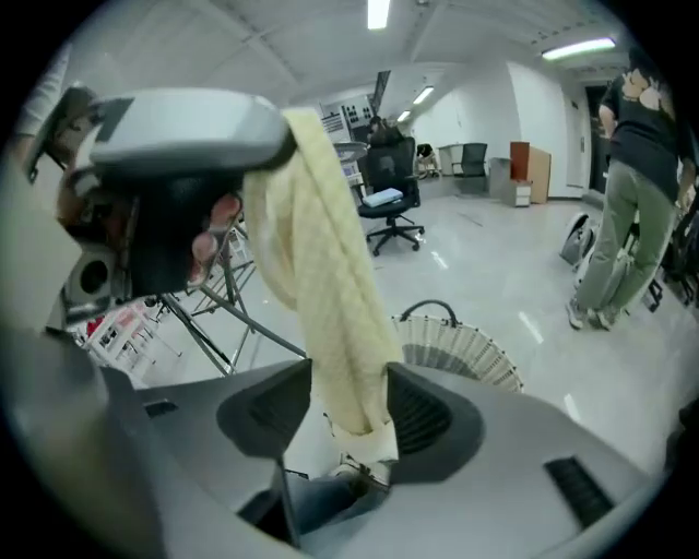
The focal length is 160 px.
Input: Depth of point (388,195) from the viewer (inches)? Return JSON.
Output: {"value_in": 55.0}
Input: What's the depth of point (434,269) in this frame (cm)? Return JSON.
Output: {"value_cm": 120.0}
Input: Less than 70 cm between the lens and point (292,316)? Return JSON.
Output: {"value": false}
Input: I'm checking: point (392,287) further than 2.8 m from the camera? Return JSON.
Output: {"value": false}
